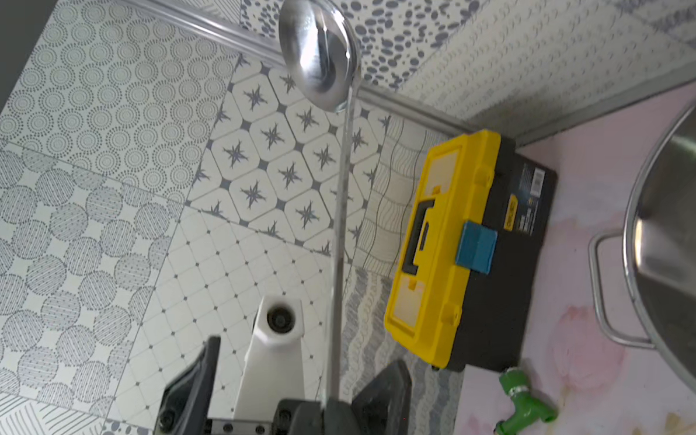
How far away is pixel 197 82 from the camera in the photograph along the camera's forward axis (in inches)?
28.87

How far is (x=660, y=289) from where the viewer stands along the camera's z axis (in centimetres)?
34.4

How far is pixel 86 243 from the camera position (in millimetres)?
652

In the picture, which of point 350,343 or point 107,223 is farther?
point 350,343

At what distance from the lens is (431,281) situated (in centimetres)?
62.7

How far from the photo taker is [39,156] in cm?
64.0

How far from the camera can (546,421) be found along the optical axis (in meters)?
0.58

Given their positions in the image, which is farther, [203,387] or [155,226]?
[155,226]

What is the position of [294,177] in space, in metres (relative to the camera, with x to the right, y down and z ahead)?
(-0.110, -0.076, 0.775)

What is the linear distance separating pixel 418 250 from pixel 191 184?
43.2 centimetres

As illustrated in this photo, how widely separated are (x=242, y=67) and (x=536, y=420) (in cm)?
75.2

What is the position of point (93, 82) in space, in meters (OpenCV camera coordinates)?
(-0.470, -0.233, 0.676)

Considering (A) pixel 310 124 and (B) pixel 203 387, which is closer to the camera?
(B) pixel 203 387

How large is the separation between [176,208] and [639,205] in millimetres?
664

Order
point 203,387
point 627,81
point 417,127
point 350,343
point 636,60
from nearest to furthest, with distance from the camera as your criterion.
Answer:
point 203,387, point 636,60, point 627,81, point 350,343, point 417,127

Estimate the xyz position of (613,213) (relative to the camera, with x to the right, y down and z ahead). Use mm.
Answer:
(369, -6, 579)

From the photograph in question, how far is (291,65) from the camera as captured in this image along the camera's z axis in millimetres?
251

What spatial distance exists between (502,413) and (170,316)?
0.58m

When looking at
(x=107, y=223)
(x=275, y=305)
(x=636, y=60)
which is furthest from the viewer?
(x=107, y=223)

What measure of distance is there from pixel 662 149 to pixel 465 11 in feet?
1.06

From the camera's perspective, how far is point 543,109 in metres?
0.74

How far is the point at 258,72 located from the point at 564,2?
526 millimetres

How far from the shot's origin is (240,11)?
69.6 centimetres
